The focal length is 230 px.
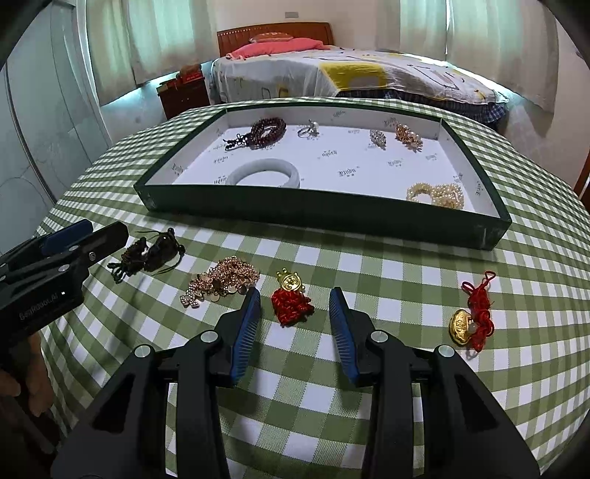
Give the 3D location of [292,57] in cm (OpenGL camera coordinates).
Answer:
(-1.0, 67.5, -65.5)

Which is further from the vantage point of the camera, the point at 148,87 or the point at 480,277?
the point at 148,87

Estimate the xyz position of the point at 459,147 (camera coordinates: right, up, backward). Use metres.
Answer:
(0.186, 0.102, -0.194)

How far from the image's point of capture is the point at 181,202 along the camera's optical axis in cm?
17.6

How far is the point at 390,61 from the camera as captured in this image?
2.362ft

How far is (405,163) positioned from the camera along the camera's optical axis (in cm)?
21.5

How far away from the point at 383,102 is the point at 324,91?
0.16 meters

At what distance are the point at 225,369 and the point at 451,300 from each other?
0.438ft

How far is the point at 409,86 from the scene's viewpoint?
558mm

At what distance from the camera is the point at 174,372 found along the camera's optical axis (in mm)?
62

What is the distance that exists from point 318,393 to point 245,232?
0.402ft

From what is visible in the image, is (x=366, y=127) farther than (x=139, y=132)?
No

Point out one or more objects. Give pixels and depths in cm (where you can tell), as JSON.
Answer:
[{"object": "dark cord bracelet", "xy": [147, 254]}, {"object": "dark green tray", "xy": [324, 210], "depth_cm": 14.8}]

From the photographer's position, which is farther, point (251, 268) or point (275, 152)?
point (275, 152)

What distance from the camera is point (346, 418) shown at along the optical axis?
3.26 inches

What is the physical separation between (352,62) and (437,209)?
24.31 inches

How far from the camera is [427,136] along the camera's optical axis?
0.26 meters

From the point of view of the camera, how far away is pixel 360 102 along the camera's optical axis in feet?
1.36
